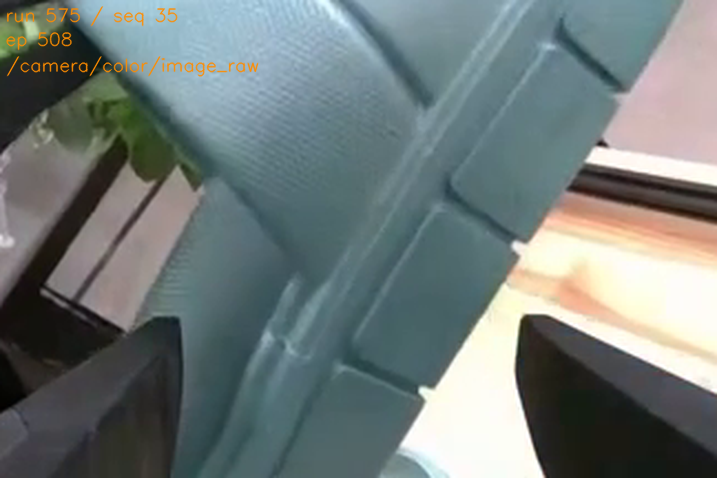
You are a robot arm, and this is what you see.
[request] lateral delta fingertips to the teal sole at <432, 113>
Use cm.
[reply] right by 1.0 cm
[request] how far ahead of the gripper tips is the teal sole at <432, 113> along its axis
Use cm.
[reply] 0.8 cm
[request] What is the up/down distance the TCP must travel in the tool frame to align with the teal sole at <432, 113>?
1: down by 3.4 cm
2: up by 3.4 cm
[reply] 2
